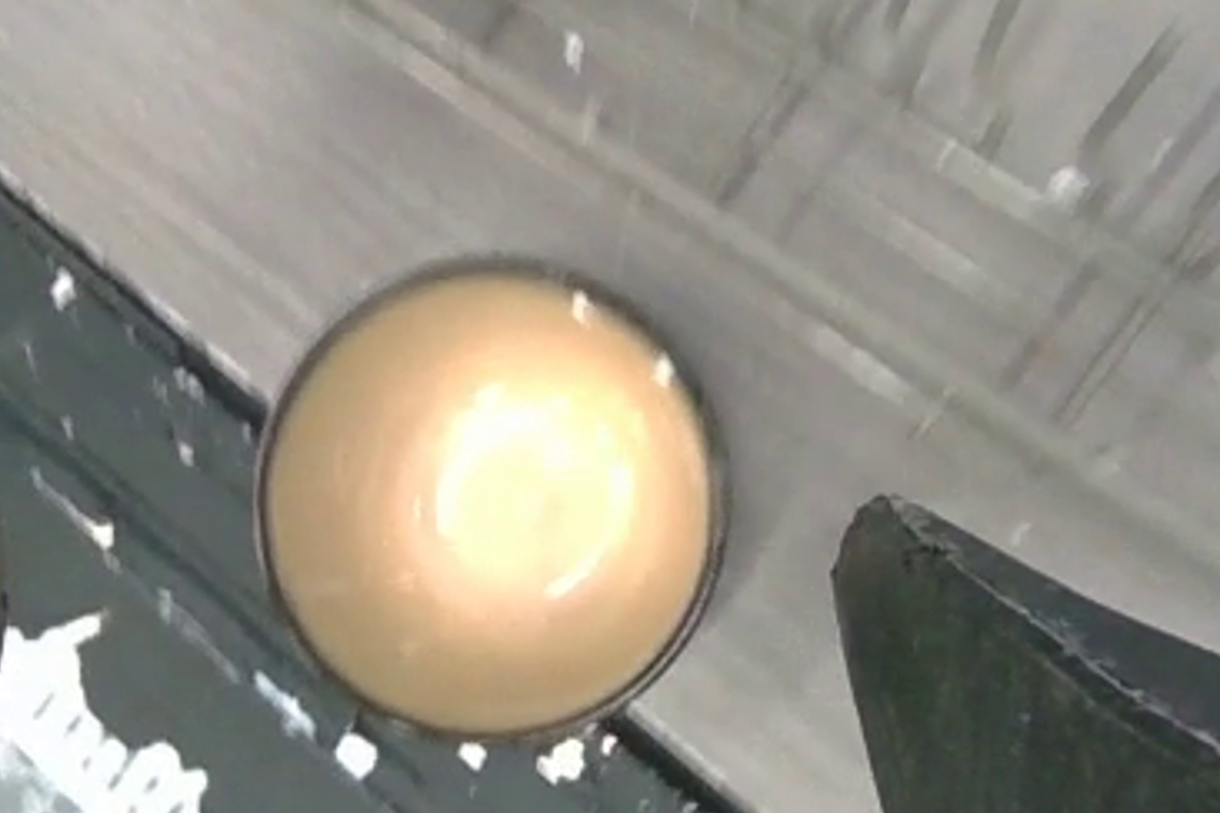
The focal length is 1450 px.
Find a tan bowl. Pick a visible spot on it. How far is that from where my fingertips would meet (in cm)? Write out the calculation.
Where the fingertips would meet: at (416, 526), depth ≈ 14.9 cm
Tan bowl: at (488, 464), depth ≈ 39.4 cm
Ahead = object depth - fingertip depth = 39.4 - 14.9 = 24.5 cm
Right of the fingertips ≈ 1.5 cm
Down from the fingertips ≈ 1.3 cm
Total distance = √(ahead² + right² + down²) = √(24.5² + 1.5² + 1.3²) = 24.6 cm
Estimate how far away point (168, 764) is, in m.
0.448
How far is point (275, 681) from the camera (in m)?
0.443
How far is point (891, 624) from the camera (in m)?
0.132
